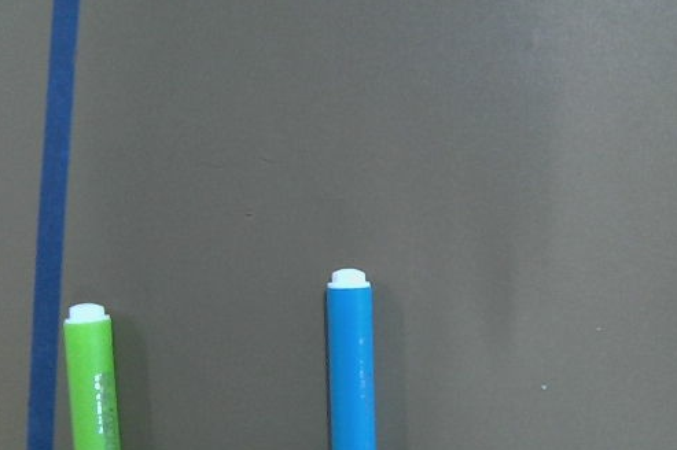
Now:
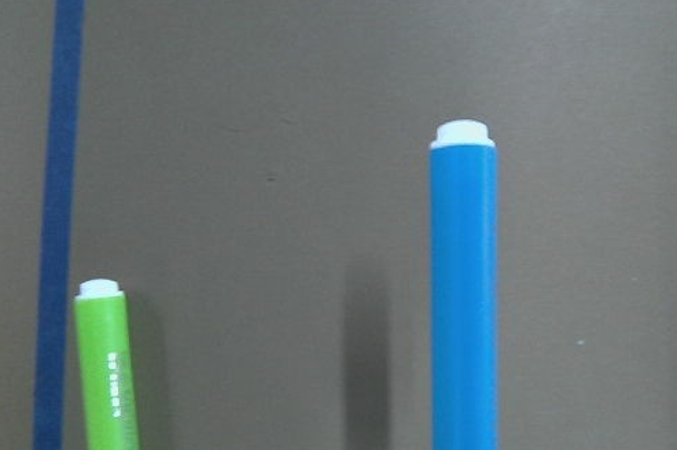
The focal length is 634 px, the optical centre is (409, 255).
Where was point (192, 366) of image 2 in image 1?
[173, 387]
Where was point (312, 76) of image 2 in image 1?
[291, 113]
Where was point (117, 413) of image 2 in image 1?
[101, 430]
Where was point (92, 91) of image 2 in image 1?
[84, 123]
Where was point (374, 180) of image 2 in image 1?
[348, 215]
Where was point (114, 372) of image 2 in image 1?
[99, 392]
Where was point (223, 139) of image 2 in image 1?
[205, 172]
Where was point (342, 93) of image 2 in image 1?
[320, 131]
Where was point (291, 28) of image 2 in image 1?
[273, 65]
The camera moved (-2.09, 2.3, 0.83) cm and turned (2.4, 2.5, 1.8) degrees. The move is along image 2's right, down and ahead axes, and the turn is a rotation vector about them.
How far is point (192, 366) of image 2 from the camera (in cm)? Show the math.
Same point in image 1: (173, 387)
Lens distortion: small
Corrected for the turn = (173, 387) rotated by (-2.4, -2.5, -1.8) degrees = (143, 426)
Shift in y = 426 - 366 = 60 px
Pixels from centre = 426 - 255 = 171 px
Depth = (focal length · move down - pixels from centre · move ahead) / shift = (634 · 2.3 - 171 · 0.83) / 60 = (1458.2 - 141.93) / 60 = 1316.27 / 60 = 21.9 cm
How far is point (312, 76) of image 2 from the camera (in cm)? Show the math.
Same point in image 1: (291, 113)
Lens distortion: small
Corrected for the turn = (291, 113) rotated by (-2.4, -2.5, -1.8) degrees = (259, 144)
Shift in y = 144 - 76 = 68 px
Pixels from centre = 144 - 255 = -111 px
Depth = (focal length · move down - pixels from centre · move ahead) / shift = (634 · 2.3 - (-111) · 0.83) / 68 = (1458.2 - (-92.13)) / 68 = 1550.33 / 68 = 22.8 cm
